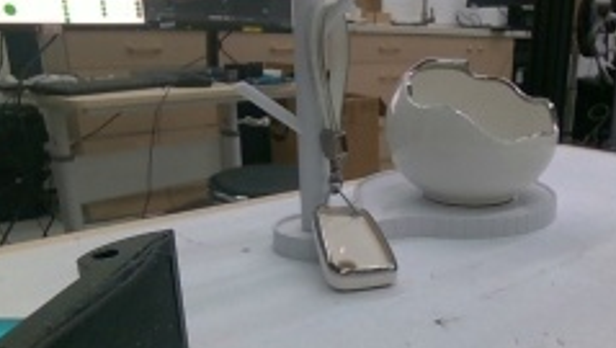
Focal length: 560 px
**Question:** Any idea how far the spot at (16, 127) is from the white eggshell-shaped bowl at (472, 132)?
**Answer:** 2.20 metres

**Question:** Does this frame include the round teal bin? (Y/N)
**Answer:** N

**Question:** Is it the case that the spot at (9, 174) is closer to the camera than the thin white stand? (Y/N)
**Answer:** N

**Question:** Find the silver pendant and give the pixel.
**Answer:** (354, 251)

